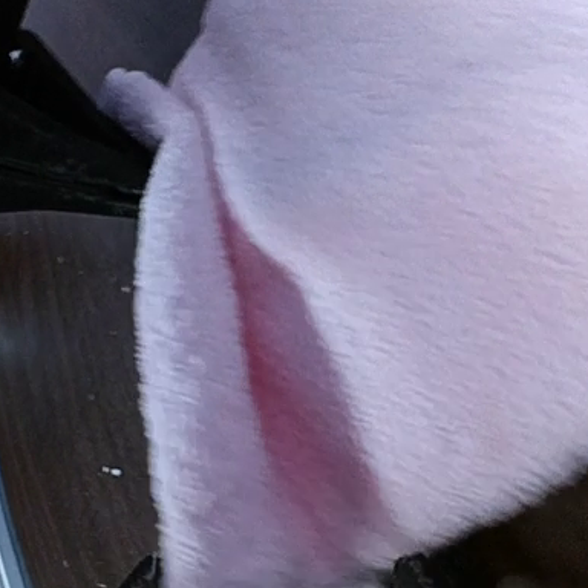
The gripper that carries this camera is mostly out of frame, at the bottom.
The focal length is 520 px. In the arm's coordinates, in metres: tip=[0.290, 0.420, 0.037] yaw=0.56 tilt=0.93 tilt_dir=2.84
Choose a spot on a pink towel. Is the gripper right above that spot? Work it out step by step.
Pink towel: at (449, 230)
Where the gripper would land: (284, 581)
Offset right in the image ~ 0.036 m
Offset up in the image ~ 0.063 m
Image right, in the arm's axes = (cos(yaw), sin(yaw)) = (cos(0.56), sin(0.56)) = (0.847, 0.531)
Image up, in the arm's axes = (-sin(yaw), cos(yaw)) = (-0.531, 0.847)
Move = offset right * image right + offset up * image up = 0.036 * (0.847, 0.531) + 0.063 * (-0.531, 0.847) = (-0.003, 0.072) m
Goal = tip + move = (0.290, 0.420) + (-0.003, 0.072) = (0.287, 0.492) m
Distance to move = sqrt((-0.003)**2 + 0.072**2) = 0.072 m
Lined up (within 0.02 m)? 0.072 >= 0.02, so no
